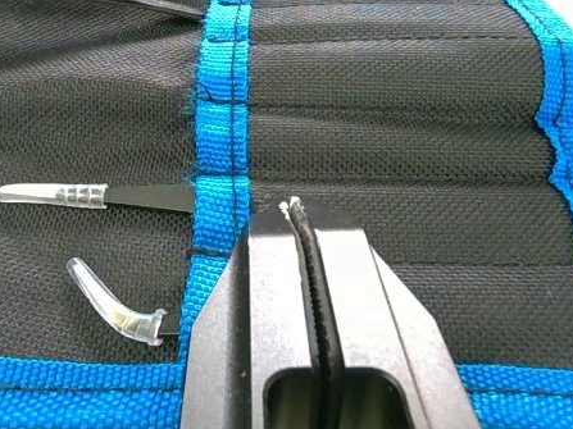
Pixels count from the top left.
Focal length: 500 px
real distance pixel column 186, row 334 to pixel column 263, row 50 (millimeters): 67
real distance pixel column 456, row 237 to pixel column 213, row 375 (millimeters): 65
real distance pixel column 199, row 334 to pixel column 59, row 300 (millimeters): 48
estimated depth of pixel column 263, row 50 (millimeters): 117
